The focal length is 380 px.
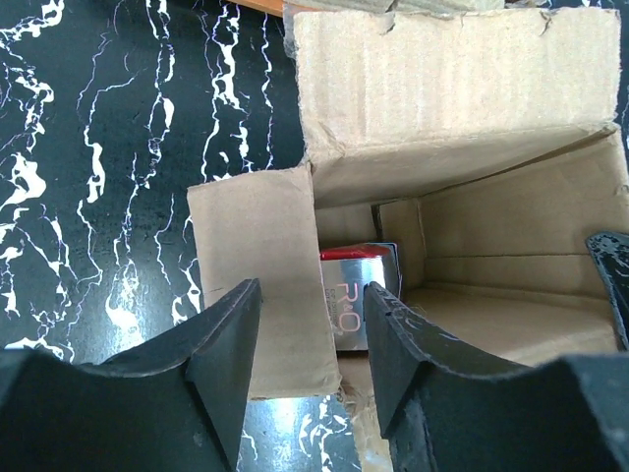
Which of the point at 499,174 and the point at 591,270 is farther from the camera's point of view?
the point at 499,174

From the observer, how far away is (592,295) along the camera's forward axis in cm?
21.3

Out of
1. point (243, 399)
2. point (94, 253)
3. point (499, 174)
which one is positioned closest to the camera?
point (243, 399)

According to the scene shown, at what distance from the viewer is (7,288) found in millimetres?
312

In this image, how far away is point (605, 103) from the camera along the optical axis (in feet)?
0.59

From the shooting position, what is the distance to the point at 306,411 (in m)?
0.36

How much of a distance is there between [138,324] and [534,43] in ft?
1.12

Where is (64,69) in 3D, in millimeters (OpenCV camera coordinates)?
(-220, -149, 331)

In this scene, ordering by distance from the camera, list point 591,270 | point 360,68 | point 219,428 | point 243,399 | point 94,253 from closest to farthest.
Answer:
point 219,428 → point 243,399 → point 360,68 → point 591,270 → point 94,253

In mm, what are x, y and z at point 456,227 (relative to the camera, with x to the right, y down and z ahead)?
(121, -10, 330)

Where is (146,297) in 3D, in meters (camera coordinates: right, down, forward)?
(-0.149, 0.051, 0.336)

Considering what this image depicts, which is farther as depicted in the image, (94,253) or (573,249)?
(94,253)

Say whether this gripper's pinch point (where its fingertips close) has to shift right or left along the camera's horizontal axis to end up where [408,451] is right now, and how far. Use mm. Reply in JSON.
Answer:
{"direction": "right", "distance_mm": 22}

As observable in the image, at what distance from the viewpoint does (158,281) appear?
1.113 ft

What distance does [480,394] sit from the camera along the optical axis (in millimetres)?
47

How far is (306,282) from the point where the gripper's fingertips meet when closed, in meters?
0.007

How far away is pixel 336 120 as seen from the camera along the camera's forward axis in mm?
156

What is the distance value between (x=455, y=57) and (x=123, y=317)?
0.32 meters

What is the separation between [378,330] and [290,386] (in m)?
0.06

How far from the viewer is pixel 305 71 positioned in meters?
0.15

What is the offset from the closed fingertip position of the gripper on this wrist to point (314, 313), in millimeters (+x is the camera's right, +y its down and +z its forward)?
(2, 11, 7)

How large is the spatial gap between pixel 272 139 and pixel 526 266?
245mm

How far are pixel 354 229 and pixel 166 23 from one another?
0.26 meters

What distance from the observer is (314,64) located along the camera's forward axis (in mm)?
153

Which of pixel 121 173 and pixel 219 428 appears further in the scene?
pixel 121 173

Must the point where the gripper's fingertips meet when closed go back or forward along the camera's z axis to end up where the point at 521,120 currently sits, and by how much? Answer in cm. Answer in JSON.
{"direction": "forward", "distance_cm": 2.2}

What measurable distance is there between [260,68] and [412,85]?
0.840ft
